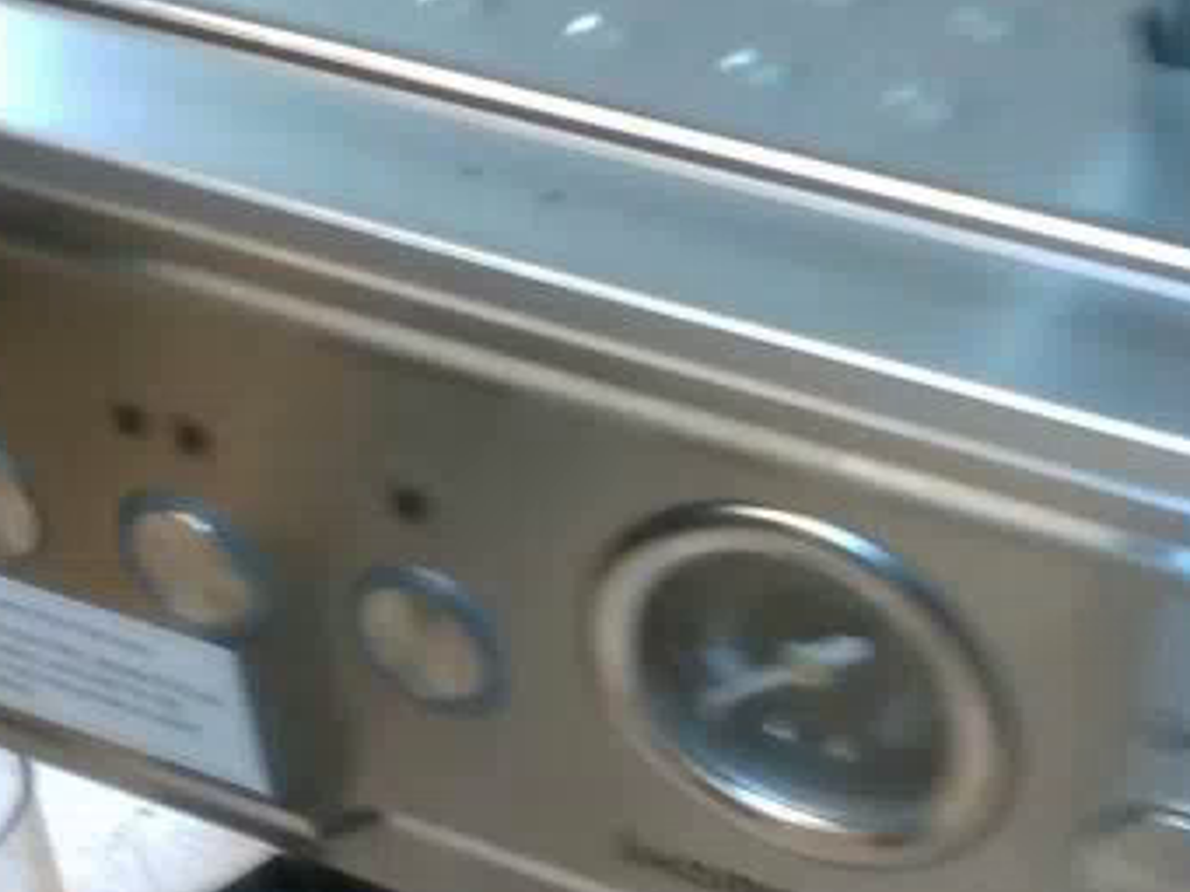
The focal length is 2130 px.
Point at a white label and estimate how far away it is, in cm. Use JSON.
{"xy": [61, 662], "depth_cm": 26.5}
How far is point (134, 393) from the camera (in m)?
0.225
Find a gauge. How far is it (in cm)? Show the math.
Location: (785, 666)
Edge pixels: (621, 556), (997, 807)
Size in pixels = √((997 - 621)² + (807 - 556)²) = 452 px
Physical size ≈ 4.5 cm
Distance = focal length · physical size / size in pixels = 2130 · 4.5 / 452 = 21.2 cm
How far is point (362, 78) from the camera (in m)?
0.215
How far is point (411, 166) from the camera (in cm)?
20.5
